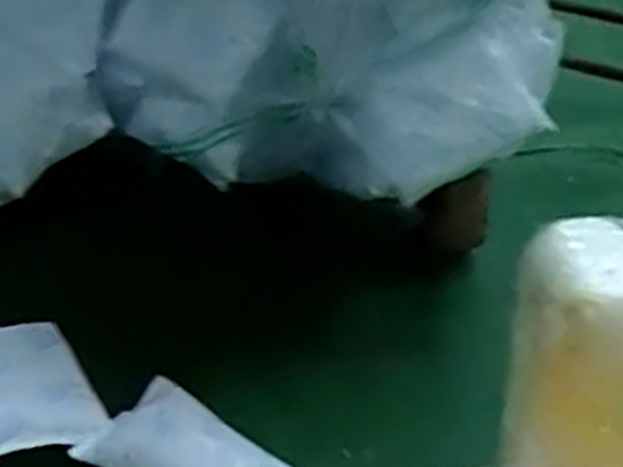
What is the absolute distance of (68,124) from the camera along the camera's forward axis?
79.9cm

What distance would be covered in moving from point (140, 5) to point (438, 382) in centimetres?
56.8

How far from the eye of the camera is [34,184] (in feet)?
2.600

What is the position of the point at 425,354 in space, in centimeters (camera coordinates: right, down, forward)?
(13.3, 14.1, 106.3)

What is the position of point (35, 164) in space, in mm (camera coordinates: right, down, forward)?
(-240, -60, 788)

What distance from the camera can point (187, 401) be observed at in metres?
0.765

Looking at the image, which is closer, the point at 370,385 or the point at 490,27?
the point at 490,27

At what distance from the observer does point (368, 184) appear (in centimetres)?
80.2

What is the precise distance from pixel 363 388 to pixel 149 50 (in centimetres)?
49.6

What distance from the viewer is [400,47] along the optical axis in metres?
0.803

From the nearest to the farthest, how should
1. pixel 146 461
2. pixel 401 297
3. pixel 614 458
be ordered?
pixel 614 458 → pixel 146 461 → pixel 401 297

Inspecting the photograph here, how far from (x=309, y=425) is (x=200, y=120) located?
0.427m

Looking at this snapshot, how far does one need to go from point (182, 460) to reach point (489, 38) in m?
0.443

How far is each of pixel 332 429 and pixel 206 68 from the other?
0.492 meters

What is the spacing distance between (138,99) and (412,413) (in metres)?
0.507

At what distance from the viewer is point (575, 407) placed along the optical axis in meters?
0.335

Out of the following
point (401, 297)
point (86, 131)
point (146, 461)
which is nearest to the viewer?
point (146, 461)

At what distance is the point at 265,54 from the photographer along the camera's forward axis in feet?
2.420

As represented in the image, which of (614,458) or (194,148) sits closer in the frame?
(614,458)

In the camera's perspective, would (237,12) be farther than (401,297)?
No

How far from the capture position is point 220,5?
0.741 meters

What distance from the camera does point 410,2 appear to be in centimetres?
79.3

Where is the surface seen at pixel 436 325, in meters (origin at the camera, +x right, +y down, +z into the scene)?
(0.144, 0.106, 1.053)
